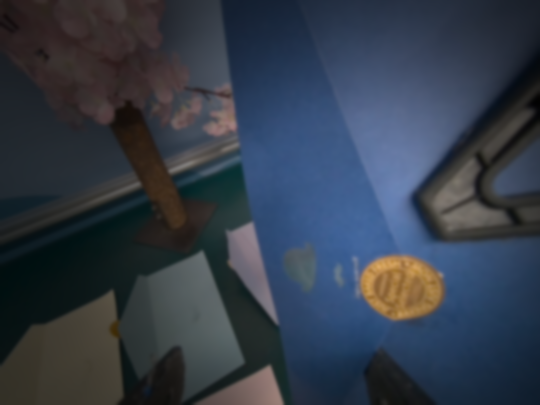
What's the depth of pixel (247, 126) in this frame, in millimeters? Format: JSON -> {"answer_mm": 75}
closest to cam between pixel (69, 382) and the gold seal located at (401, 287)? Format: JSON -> {"answer": "gold seal located at (401, 287)"}
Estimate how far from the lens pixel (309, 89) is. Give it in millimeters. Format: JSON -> {"answer_mm": 66}
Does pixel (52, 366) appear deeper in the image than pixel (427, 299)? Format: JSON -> {"answer": true}
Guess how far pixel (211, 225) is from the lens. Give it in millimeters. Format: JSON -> {"answer_mm": 484}
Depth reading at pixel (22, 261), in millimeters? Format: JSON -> {"answer_mm": 463}
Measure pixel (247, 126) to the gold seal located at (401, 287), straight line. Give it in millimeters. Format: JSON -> {"answer_mm": 68}
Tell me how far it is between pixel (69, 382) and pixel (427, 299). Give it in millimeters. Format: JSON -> {"answer_mm": 454}
